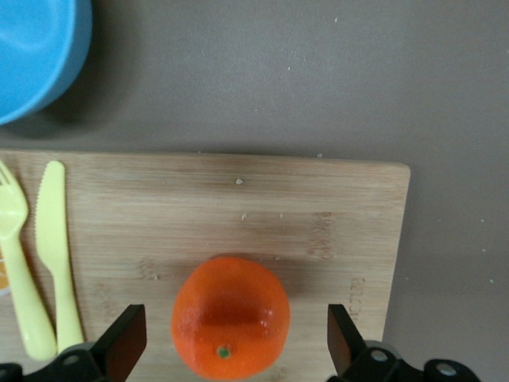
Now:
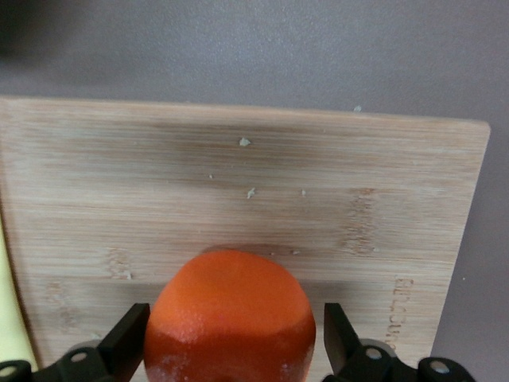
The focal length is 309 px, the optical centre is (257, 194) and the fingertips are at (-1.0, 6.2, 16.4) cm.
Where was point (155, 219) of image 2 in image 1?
[176, 235]
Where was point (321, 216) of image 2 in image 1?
[295, 232]
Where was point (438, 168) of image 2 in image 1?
[376, 197]
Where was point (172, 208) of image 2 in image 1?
[188, 228]
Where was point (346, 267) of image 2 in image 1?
[314, 269]
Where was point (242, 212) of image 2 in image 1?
[238, 230]
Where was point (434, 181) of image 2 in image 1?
[374, 206]
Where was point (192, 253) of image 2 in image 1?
[202, 260]
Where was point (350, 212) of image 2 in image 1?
[315, 229]
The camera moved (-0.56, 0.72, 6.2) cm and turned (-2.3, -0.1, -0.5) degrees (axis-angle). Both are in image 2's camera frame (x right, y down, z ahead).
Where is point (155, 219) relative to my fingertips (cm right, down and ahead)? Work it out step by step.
Same point in image 1: (176, 235)
Lens distortion: small
Corrected for the turn = (176, 235) rotated by (2.3, 0.1, 0.5) degrees = (177, 222)
Parallax in x = 177 - 155 = 22 px
Pixels from centre = 177 - 257 = -80 px
Depth = (focal length * move right - pixels from centre * move ahead) / parallax = (309 * (-0.56) - (-80) * 6.2) / 22 = (-173.04 - (-496)) / 22 = 322.96 / 22 = 14.7 cm
Right of the camera = (x - centre x) * depth / focal length = (155 - 257) * 14.7 / 309 = -4.9 cm
Down from the camera = (y - centre y) * depth / focal length = (219 - 194) * 14.7 / 309 = 1.2 cm
Offset = (right, down, depth) - fingertips = (-4.9, 1.2, 14.7) - (-1.0, 6.2, 16.4) = (-3.9, -5.0, -1.7) cm
Is that point where the fingertips would close? no
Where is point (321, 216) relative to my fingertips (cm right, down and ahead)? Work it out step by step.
Same point in image 1: (295, 232)
Lens distortion: small
Corrected for the turn = (295, 232) rotated by (2.3, 0.1, 0.5) degrees = (295, 220)
Parallax in x = 295 - 321 = -26 px
Pixels from centre = 295 - 257 = 38 px
Depth = (focal length * move right - pixels from centre * move ahead) / parallax = (309 * (-0.56) - 38 * 6.2) / (-26) = (-173.04 - 235.6) / (-26) = -408.64 / (-26) = 15.7 cm
Right of the camera = (x - centre x) * depth / focal length = (321 - 257) * 15.7 / 309 = 3.3 cm
Down from the camera = (y - centre y) * depth / focal length = (216 - 194) * 15.7 / 309 = 1.1 cm
Offset = (right, down, depth) - fingertips = (3.3, 1.1, 15.7) - (-1.0, 6.2, 16.4) = (4.3, -5.1, -0.7) cm
Is that point where the fingertips would close? no
